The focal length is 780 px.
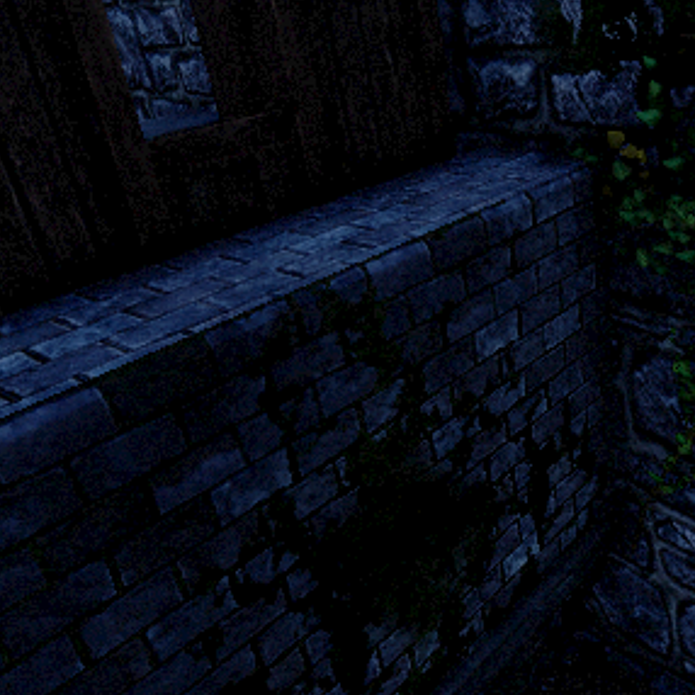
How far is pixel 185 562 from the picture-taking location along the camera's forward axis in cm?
302

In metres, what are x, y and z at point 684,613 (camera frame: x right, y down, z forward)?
(2.40, 1.91, 5.11)

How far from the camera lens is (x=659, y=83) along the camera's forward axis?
3630 millimetres

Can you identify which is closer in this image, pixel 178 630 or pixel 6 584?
pixel 6 584

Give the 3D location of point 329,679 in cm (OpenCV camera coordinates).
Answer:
(-6, 155, 367)

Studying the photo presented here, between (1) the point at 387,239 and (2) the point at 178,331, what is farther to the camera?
(1) the point at 387,239

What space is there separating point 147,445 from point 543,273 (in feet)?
7.44

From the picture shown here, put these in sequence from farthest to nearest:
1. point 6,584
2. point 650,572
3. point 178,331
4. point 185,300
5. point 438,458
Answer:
1. point 650,572
2. point 438,458
3. point 185,300
4. point 178,331
5. point 6,584

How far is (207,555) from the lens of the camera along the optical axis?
3.08 m

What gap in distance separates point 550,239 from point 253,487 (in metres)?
2.06

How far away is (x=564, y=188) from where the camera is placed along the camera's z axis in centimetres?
407

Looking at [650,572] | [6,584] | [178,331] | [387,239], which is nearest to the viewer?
[6,584]

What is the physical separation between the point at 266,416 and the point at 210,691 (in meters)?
1.13

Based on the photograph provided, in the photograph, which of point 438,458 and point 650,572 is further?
point 650,572

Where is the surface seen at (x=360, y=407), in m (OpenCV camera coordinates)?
(0.08, 0.26, 3.43)

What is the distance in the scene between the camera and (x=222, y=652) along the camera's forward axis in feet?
10.6

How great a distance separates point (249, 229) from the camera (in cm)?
402

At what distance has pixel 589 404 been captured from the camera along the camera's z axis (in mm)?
4734

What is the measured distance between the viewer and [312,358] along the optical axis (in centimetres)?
320

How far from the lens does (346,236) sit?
367 cm

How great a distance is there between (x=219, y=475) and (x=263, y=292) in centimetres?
71

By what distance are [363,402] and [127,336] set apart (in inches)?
38.8

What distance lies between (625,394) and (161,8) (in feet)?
18.8
